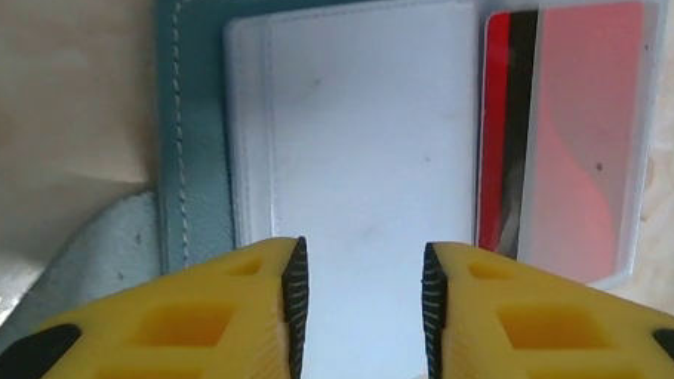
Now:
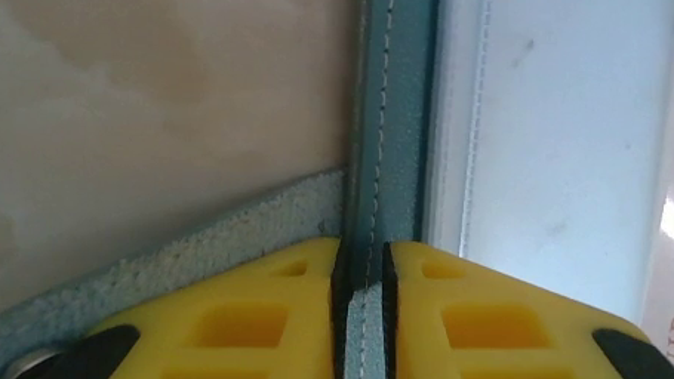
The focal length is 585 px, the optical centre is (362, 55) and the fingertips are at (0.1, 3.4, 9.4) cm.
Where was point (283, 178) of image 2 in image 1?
[97, 201]
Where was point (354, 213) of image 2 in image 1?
[165, 229]
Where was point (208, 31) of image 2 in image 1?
[10, 89]
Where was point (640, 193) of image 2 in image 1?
[447, 197]
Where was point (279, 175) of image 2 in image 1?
[91, 199]
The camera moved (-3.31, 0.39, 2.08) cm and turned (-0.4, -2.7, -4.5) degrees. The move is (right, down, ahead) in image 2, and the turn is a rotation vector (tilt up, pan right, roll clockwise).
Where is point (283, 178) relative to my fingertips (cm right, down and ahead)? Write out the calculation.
Same point in image 1: (97, 201)
Lens distortion: small
Corrected for the turn = (97, 201) rotated by (0.4, 2.7, 4.5) degrees = (120, 174)
Shift in x = 120 - 283 = -163 px
Pixels from centre = 120 - 362 = -242 px
Depth = (focal length * move right - pixels from centre * move ahead) / shift = (585 * (-3.31) - (-242) * 2.08) / (-163) = (-1936.35 - (-503.36)) / (-163) = -1432.99 / (-163) = 8.8 cm
Right of the camera = (x - centre x) * depth / focal length = (283 - 362) * 8.8 / 585 = -1.2 cm
Down from the camera = (y - centre y) * depth / focal length = (178 - 55) * 8.8 / 585 = 1.9 cm
From the fingertips = (right, down, depth) - fingertips = (-1.2, 1.9, 8.8) - (0.1, 3.4, 9.4) = (-1.3, -1.5, -0.6) cm
Between the fingers? maybe
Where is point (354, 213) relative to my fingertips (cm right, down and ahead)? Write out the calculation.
Same point in image 1: (165, 229)
Lens distortion: small
Corrected for the turn = (165, 229) rotated by (0.4, 2.7, 4.5) degrees = (183, 207)
Shift in x = 183 - 354 = -171 px
Pixels from centre = 183 - 362 = -179 px
Depth = (focal length * move right - pixels from centre * move ahead) / shift = (585 * (-3.31) - (-179) * 2.08) / (-171) = (-1936.35 - (-372.32)) / (-171) = -1564.03 / (-171) = 9.1 cm
Right of the camera = (x - centre x) * depth / focal length = (354 - 362) * 9.1 / 585 = -0.1 cm
Down from the camera = (y - centre y) * depth / focal length = (213 - 55) * 9.1 / 585 = 2.5 cm
From the fingertips = (right, down, depth) - fingertips = (-0.1, 2.5, 9.1) - (0.1, 3.4, 9.4) = (-0.2, -0.9, -0.3) cm
Between the fingers? yes
